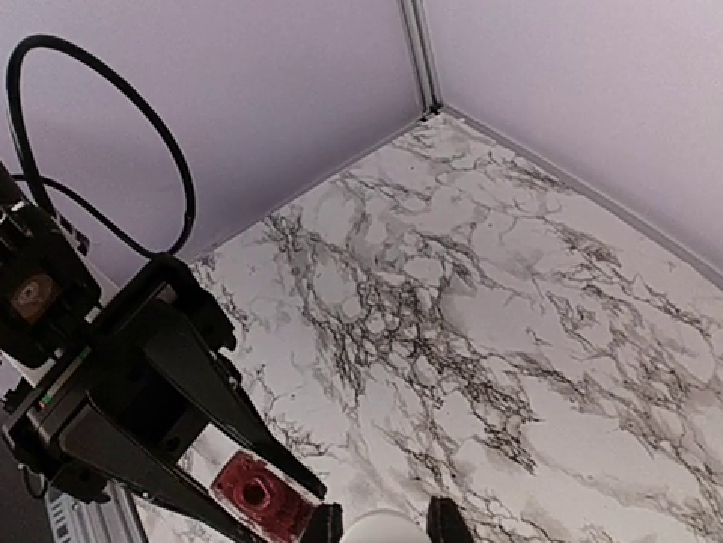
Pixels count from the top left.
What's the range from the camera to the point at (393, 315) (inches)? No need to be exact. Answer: 25 in
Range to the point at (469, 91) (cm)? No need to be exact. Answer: 83 cm
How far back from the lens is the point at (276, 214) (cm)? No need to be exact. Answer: 81 cm
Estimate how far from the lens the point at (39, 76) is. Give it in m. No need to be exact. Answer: 0.55 m
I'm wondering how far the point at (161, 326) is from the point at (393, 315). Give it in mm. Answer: 461 mm
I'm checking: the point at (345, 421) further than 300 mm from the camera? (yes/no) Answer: yes
